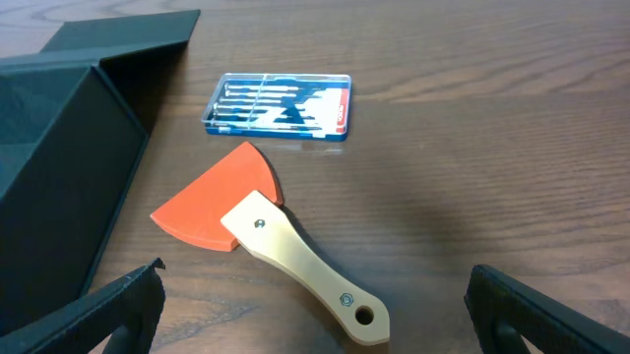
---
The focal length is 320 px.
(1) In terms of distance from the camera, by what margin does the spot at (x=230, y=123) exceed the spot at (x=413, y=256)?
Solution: 77 mm
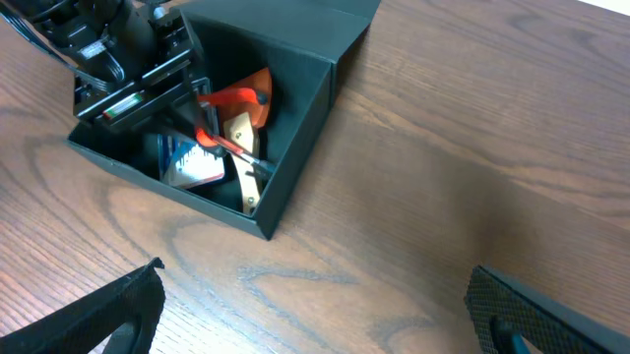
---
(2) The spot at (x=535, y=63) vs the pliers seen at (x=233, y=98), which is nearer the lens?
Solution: The pliers seen at (x=233, y=98)
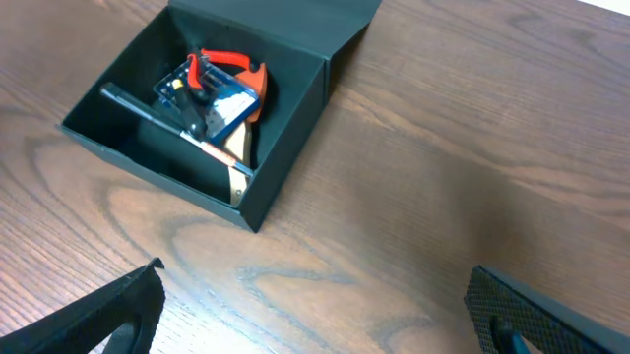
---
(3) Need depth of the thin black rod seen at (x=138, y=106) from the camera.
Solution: 301 mm
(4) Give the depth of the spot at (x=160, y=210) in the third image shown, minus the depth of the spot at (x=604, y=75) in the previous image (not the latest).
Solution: -81 mm
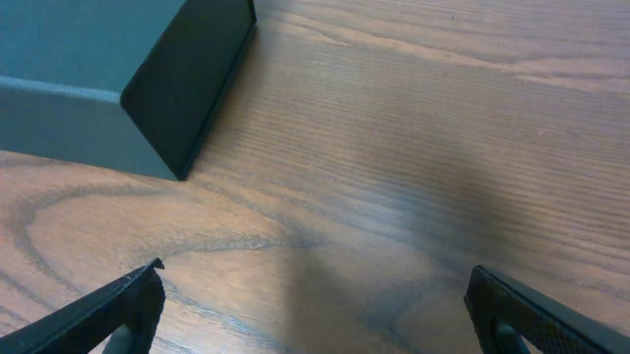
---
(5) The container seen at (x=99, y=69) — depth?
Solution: 155 mm
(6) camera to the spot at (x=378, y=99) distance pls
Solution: 253 mm
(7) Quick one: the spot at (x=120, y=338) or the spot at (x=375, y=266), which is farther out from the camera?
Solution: The spot at (x=375, y=266)
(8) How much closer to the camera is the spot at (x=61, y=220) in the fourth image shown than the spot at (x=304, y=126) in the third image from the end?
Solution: 102 mm
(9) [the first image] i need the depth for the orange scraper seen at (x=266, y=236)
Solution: 212 mm
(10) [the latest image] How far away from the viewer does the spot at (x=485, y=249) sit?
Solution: 191 mm
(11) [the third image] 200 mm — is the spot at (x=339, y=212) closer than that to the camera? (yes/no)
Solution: No
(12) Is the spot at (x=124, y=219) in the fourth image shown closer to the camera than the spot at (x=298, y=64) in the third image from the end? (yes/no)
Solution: Yes
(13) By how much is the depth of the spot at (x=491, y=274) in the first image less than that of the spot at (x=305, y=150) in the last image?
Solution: 144 mm
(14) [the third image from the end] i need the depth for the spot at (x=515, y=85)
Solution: 416 mm
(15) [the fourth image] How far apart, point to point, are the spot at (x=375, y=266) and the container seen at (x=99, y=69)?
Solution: 179 mm
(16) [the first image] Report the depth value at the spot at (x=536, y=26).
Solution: 354 mm
